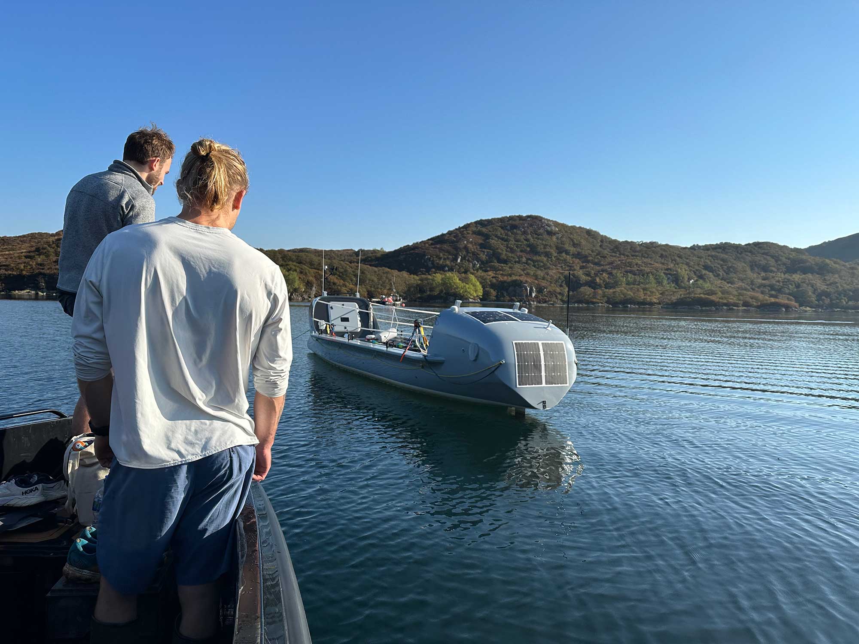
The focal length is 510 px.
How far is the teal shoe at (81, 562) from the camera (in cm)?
294.1
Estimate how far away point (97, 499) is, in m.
3.525
